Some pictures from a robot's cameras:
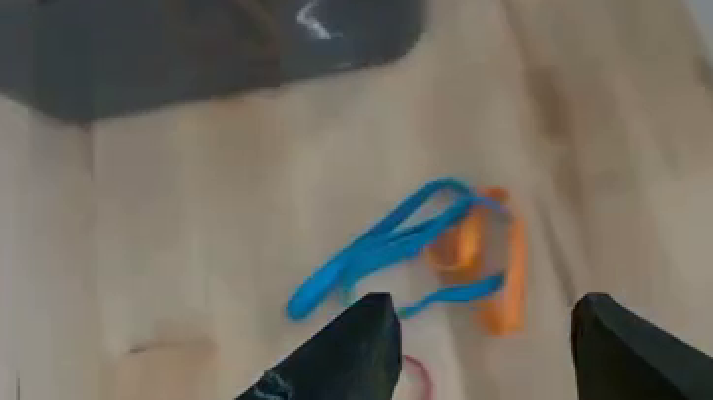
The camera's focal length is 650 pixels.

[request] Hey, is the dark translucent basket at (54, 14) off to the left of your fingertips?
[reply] Yes
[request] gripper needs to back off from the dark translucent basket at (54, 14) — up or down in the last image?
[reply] down
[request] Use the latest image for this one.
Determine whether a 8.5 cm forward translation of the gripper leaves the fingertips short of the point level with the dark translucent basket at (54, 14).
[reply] Yes
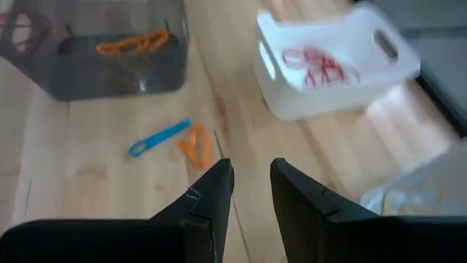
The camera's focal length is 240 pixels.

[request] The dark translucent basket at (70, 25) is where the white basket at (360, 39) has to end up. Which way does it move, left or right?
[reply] left
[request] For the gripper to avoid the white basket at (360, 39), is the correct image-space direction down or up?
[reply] down
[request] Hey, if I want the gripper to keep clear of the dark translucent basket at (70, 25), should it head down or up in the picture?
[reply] down
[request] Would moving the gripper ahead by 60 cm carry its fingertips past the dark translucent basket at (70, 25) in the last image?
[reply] Yes
